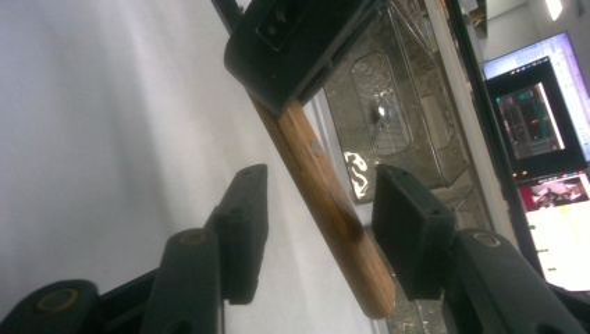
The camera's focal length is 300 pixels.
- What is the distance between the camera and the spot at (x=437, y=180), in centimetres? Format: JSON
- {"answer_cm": 22.6}
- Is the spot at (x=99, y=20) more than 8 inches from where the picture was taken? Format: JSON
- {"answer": false}
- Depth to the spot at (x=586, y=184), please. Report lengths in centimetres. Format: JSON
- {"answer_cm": 141.8}
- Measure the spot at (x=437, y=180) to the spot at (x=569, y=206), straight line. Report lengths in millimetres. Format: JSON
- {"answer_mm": 1755}
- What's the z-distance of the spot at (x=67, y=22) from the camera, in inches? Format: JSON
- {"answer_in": 4.3}
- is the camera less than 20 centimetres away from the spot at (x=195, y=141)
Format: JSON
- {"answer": true}
